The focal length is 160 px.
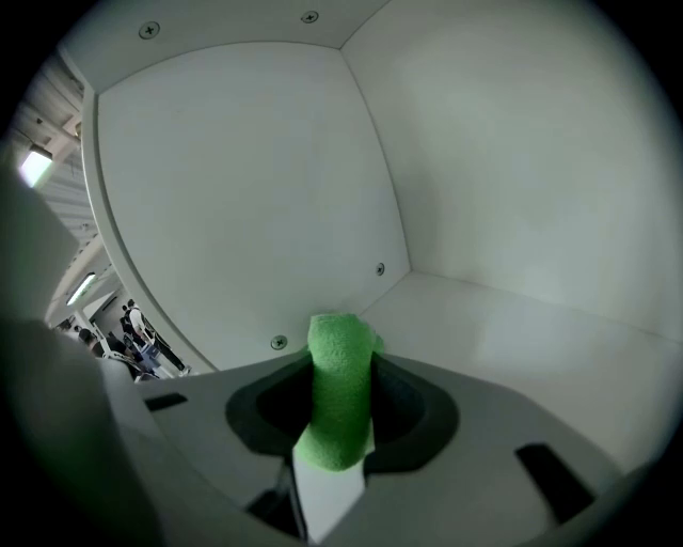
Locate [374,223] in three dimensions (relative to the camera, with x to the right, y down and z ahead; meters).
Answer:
(0.034, -0.052, 0.168)

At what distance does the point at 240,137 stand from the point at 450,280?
0.813ft

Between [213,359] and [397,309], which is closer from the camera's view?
[213,359]

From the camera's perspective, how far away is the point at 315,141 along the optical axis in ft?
0.376

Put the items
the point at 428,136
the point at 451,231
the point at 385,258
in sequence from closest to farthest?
the point at 428,136 → the point at 451,231 → the point at 385,258

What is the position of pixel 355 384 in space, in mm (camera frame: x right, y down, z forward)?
(8, 64, 81)

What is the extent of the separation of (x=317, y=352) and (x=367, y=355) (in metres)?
0.031

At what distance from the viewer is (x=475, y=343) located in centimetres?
10.4

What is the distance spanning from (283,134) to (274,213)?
2.57 inches

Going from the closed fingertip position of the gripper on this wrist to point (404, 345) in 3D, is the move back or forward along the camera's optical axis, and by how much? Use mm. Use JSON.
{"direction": "forward", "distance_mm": 25}

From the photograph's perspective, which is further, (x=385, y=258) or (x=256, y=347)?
(x=385, y=258)

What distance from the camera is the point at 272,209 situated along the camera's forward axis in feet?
0.366

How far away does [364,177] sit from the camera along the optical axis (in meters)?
0.149

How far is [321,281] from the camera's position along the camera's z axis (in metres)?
0.148

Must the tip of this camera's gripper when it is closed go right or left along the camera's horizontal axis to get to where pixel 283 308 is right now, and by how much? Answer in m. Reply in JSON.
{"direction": "left", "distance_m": 0.044}

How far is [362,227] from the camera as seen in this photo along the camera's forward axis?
161mm

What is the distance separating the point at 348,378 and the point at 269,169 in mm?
150

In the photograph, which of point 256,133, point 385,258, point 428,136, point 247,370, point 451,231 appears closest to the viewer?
point 247,370

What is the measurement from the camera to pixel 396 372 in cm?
7.0

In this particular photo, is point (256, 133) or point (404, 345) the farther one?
point (404, 345)

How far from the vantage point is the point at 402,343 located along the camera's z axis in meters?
0.134

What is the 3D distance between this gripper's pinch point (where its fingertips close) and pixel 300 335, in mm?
52

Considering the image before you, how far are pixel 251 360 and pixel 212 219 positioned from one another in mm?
120

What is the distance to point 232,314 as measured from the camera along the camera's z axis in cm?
10.9

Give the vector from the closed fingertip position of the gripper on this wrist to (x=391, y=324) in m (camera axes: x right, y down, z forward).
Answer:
(0.057, 0.001, 0.051)

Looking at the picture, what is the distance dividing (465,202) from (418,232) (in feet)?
0.216

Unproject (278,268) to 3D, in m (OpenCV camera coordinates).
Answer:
(-0.052, -0.003, 0.123)
